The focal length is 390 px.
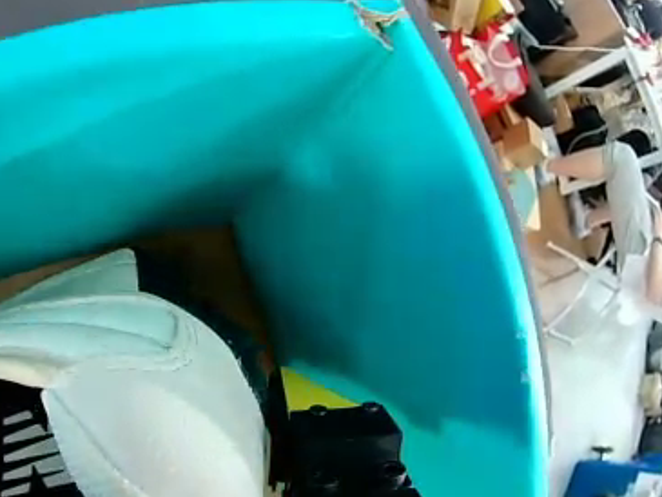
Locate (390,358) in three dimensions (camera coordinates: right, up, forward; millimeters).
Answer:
(17, -29, 99)

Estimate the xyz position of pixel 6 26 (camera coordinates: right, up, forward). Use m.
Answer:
(-0.177, 0.127, 0.130)

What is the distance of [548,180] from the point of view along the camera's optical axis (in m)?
1.67

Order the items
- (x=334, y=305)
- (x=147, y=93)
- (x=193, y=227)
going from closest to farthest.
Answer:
(x=147, y=93)
(x=334, y=305)
(x=193, y=227)

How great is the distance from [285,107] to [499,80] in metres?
1.44

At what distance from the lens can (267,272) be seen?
15.7 centimetres

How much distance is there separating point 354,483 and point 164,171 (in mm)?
83

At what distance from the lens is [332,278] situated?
0.11 m

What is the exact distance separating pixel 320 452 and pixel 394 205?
5.6 centimetres

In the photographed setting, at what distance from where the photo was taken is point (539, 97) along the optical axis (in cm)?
131.4

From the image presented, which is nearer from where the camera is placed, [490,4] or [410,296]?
[410,296]

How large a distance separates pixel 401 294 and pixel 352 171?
1.20 inches

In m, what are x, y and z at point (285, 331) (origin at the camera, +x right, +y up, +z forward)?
(-0.019, -0.036, 0.162)

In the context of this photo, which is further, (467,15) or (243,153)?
(467,15)

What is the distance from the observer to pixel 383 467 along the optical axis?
7.4 centimetres

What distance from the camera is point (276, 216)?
132 millimetres

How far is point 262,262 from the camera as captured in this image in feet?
0.52

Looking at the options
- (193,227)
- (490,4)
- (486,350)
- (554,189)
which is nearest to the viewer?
(486,350)

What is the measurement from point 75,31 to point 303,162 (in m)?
0.07

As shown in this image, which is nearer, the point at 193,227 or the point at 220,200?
the point at 220,200

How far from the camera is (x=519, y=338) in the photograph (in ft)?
0.21

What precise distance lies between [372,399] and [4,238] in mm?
120

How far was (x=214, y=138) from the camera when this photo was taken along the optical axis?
76mm
